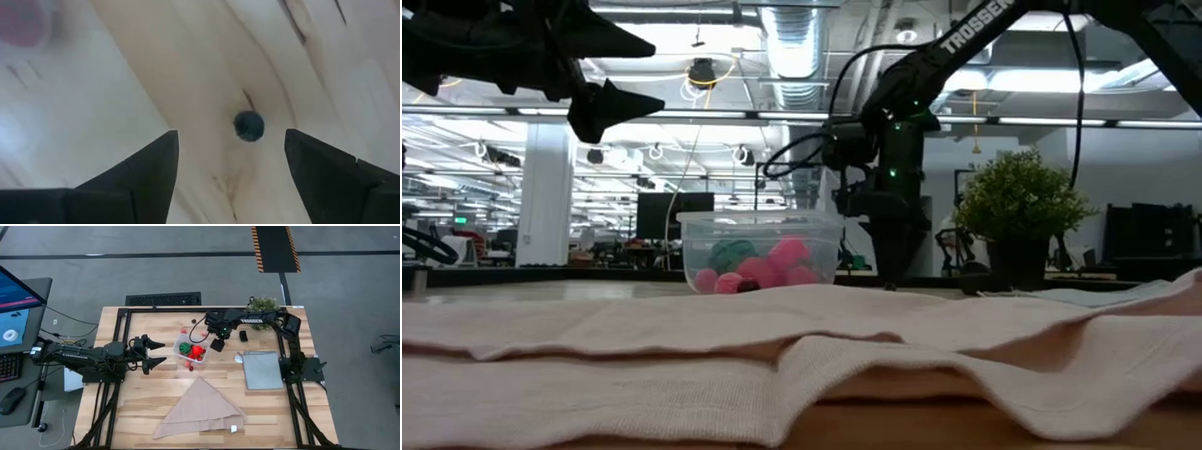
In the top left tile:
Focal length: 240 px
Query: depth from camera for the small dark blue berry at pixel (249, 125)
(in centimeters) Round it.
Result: 12 cm
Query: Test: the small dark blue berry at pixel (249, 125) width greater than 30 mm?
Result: no
